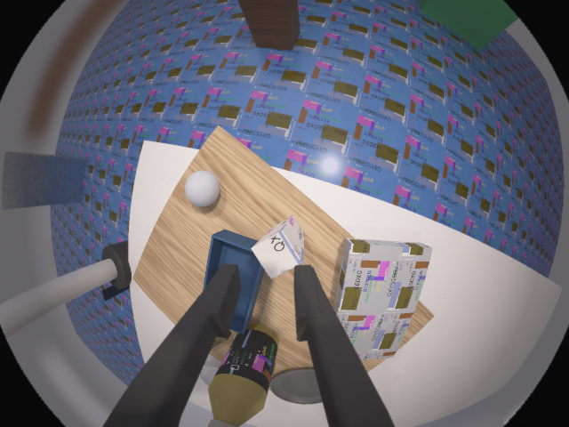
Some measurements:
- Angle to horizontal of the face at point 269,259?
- 0 degrees
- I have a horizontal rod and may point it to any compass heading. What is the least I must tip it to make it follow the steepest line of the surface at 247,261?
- 0 degrees
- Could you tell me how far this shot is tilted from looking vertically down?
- 8 degrees
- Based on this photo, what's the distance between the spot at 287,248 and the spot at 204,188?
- 123 mm
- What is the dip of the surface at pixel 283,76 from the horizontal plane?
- 0 degrees
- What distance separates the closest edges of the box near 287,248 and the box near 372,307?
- 49 mm
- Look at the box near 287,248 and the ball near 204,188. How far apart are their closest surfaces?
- 74 mm
